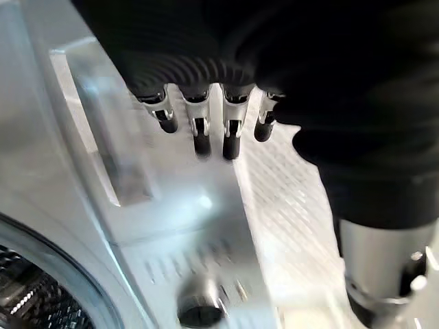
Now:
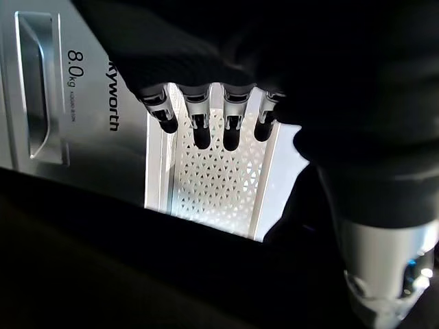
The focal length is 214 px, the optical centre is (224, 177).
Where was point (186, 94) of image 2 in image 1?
on the gripper
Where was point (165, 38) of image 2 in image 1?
on the gripper
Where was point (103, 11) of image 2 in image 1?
on the gripper
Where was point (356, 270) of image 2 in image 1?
on the gripper
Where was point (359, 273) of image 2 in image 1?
on the gripper
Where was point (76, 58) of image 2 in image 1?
hidden
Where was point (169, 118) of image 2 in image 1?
on the gripper
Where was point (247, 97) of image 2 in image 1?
on the gripper
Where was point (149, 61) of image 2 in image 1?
on the gripper
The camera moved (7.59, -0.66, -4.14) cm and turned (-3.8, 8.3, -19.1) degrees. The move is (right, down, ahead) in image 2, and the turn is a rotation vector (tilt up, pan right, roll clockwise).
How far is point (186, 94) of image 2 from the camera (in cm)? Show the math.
Same point in image 1: it moves with the camera, so can't triangulate
Depth ≈ 12.5 cm
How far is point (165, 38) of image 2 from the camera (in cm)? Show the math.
Same point in image 1: it moves with the camera, so can't triangulate
Depth ≈ 6.5 cm
